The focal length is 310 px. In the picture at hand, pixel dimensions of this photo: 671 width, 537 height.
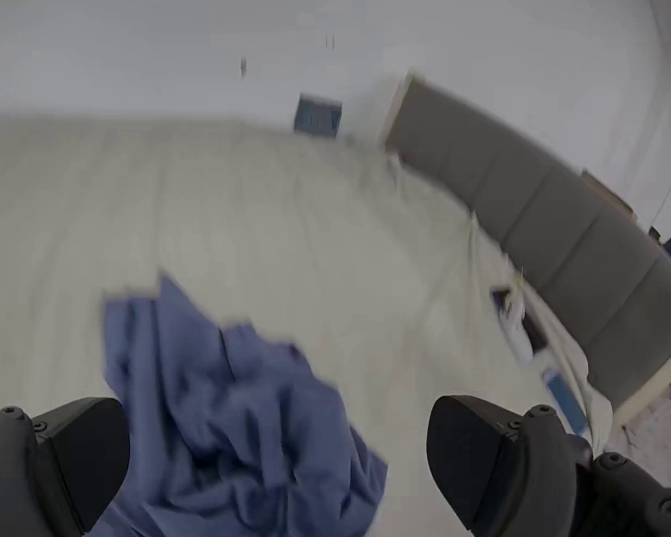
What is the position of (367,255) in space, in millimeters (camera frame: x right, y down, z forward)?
(61, -24, 583)

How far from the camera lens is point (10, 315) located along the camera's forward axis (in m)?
0.22

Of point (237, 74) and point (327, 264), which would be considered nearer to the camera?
point (327, 264)

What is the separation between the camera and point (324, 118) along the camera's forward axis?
3.475ft

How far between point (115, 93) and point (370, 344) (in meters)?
0.99

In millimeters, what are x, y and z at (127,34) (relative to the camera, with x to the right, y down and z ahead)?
(-574, -692, 573)

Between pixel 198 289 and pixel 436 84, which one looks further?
pixel 436 84

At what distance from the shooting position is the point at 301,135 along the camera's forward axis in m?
1.06

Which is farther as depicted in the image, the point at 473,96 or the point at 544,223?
the point at 473,96

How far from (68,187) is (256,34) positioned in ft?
2.39

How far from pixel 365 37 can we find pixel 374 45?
48mm

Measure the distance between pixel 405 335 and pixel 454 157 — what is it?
0.62m

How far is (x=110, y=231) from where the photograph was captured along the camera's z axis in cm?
38.9

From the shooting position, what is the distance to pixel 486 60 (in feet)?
3.76

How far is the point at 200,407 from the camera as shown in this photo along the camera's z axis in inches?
9.34

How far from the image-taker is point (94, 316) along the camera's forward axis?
285 millimetres

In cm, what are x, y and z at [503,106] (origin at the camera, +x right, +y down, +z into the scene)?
(93.8, -83.5, 137.0)

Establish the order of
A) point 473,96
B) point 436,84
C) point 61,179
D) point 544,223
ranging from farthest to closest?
point 473,96, point 436,84, point 544,223, point 61,179

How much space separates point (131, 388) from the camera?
9.32 inches

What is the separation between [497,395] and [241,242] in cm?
48.7

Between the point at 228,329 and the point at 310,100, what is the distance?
0.93 m

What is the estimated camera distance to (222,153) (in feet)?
2.44

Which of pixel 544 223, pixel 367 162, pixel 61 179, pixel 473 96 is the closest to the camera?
pixel 61 179
